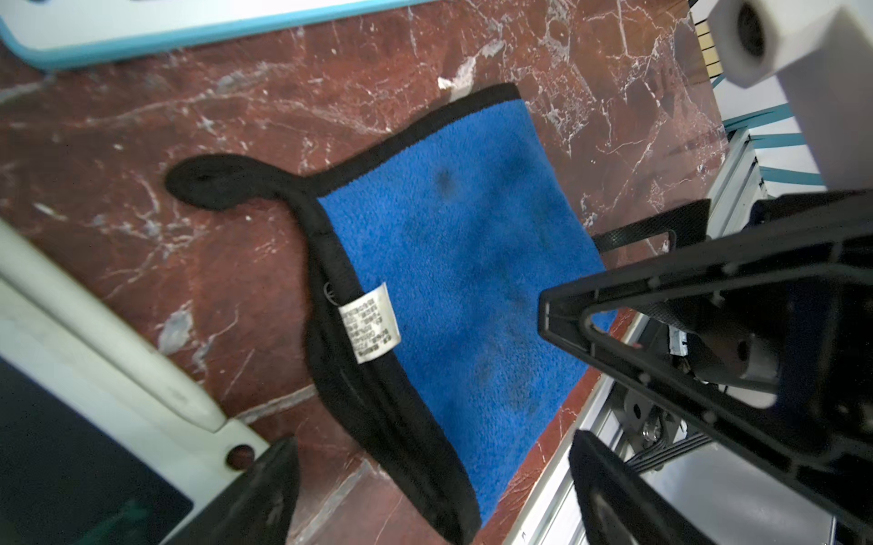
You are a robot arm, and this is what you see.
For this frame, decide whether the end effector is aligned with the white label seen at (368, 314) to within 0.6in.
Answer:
no
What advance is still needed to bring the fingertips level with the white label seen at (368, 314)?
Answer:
Moving straight along its axis, the tool tip reaches the level of the white label seen at (368, 314) after 0.031m.
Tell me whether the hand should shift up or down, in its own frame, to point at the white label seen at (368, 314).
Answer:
To aim directly at the white label seen at (368, 314), the end effector must shift, in its own frame, up.
